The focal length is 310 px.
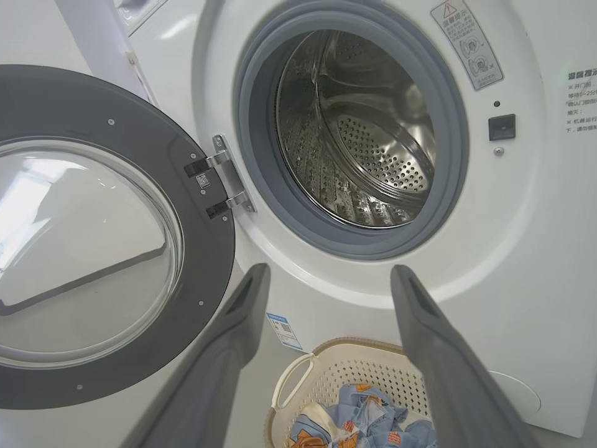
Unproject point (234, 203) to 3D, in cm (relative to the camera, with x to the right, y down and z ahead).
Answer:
(-10.9, -3.4, 52.2)

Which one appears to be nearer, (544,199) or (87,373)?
(544,199)

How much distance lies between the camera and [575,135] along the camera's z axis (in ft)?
0.71

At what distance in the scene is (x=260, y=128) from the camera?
0.47 meters

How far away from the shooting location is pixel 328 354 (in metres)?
0.53

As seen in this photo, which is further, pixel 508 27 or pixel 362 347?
pixel 362 347

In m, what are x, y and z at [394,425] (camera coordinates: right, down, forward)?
(0.149, 0.314, 0.460)

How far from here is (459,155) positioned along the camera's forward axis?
0.29 m

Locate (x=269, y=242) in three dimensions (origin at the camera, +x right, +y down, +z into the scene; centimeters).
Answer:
(-5.3, 3.4, 55.8)

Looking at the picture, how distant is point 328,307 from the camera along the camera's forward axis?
53.5 cm

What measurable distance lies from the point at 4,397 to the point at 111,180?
315 mm

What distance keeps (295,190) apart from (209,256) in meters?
0.18

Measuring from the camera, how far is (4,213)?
382 mm

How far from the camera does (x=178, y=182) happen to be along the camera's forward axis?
454 millimetres

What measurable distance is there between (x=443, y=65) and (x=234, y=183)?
0.35 metres

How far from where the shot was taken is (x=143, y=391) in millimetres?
759

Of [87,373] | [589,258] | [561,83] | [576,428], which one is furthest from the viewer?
[87,373]

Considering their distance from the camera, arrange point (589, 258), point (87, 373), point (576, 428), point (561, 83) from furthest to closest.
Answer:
point (87, 373) → point (576, 428) → point (589, 258) → point (561, 83)

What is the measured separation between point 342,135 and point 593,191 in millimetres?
518

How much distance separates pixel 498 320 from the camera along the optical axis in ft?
1.13

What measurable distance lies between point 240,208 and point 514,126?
0.42 m

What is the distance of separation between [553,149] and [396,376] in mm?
412

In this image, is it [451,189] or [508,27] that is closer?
[508,27]
